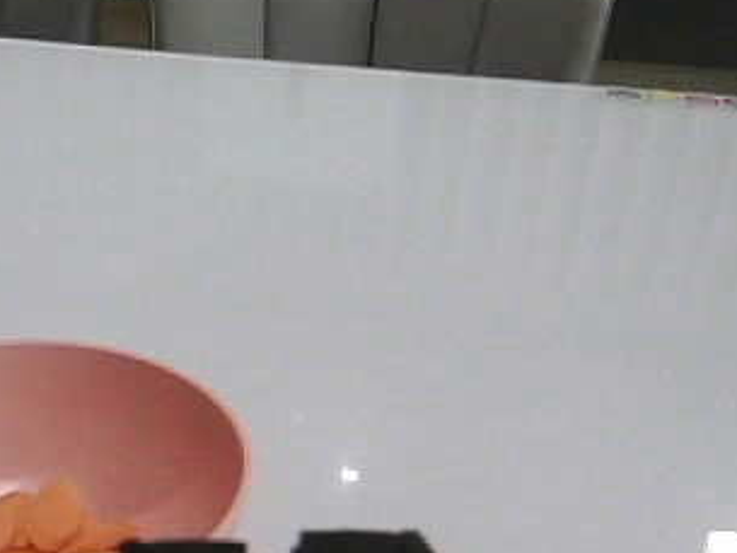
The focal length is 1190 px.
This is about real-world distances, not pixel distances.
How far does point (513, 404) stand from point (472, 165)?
0.274 metres

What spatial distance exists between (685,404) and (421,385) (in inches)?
4.25

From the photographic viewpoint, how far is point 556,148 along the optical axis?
2.551 feet

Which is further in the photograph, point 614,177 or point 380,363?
point 614,177

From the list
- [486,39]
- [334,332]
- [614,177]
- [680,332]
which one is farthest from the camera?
[486,39]

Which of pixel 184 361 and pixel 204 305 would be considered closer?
pixel 184 361

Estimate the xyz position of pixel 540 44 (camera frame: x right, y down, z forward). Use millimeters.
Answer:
(166, -226, 1197)

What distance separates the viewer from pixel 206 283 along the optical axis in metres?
0.559

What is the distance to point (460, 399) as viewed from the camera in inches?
19.18

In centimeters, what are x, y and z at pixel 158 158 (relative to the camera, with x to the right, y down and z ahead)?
(-12.5, -7.0, 69.9)

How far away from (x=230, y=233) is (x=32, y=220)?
0.336 ft

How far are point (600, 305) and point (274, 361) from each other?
0.564 feet

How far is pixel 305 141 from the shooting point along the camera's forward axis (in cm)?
74.9

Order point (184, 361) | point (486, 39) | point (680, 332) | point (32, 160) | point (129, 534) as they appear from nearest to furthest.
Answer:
point (129, 534) → point (184, 361) → point (680, 332) → point (32, 160) → point (486, 39)

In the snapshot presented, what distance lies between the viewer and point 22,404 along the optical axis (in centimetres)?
38.3

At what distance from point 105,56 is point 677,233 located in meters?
0.441

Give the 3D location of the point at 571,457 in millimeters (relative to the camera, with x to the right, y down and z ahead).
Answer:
(76, 69, 460)

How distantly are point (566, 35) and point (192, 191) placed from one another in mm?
619

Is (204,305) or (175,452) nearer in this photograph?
(175,452)

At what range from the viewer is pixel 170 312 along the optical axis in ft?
1.732

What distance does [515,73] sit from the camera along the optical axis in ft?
3.994

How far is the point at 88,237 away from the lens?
58.9 centimetres

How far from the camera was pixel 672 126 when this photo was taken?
84.0 cm
